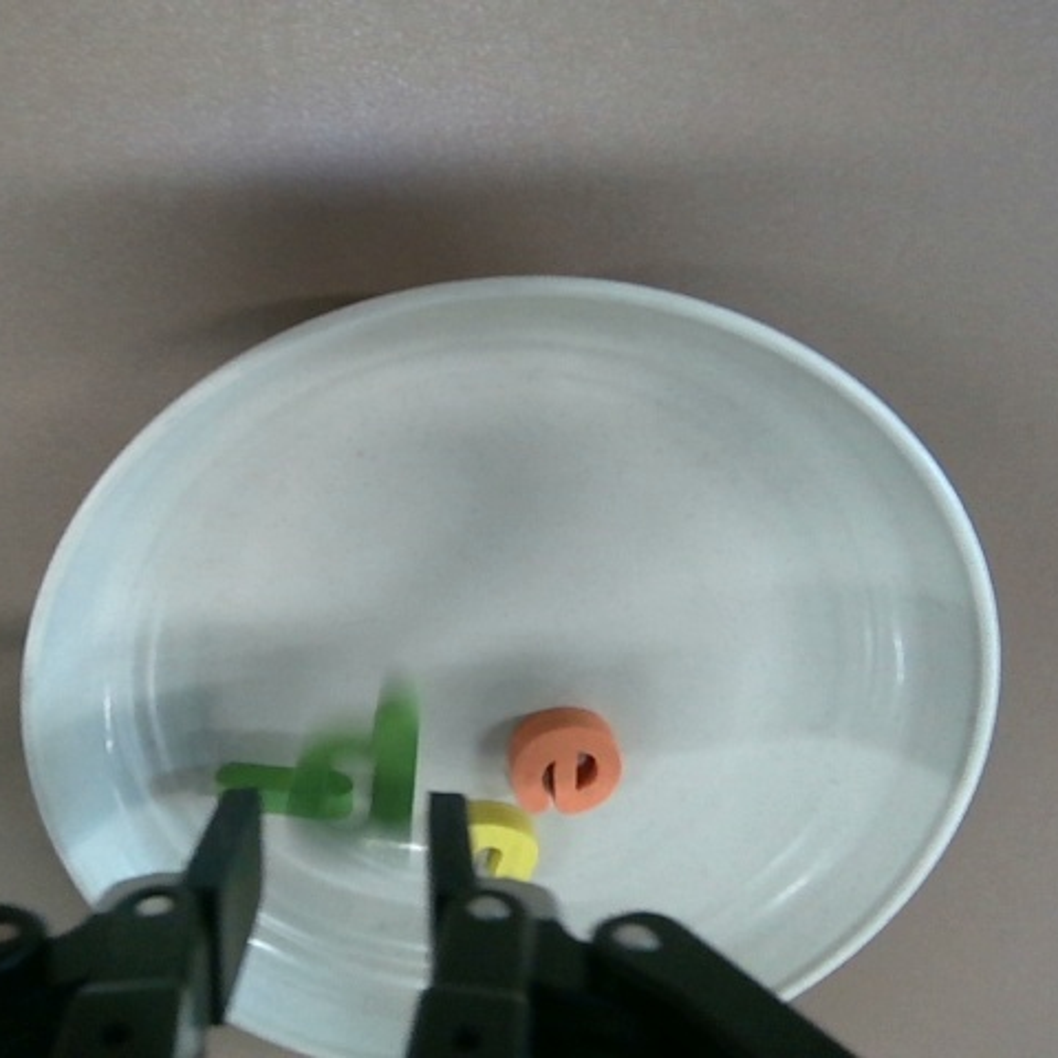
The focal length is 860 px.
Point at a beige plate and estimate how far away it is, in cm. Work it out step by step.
Pixel: (510, 486)
Edge pixels: (23, 728), (989, 588)
Apparent size = √((989 - 23)² + (728 - 588)²) = 976 px
Actual size ≈ 19.1 cm
Distance from the camera = focal length × actual size / apparent size = 860 × 19.1 / 976 = 16.8 cm
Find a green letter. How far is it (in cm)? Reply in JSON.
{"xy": [395, 754], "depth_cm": 19.7}
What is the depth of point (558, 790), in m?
0.198
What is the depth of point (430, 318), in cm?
15.0
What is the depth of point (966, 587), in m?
0.163
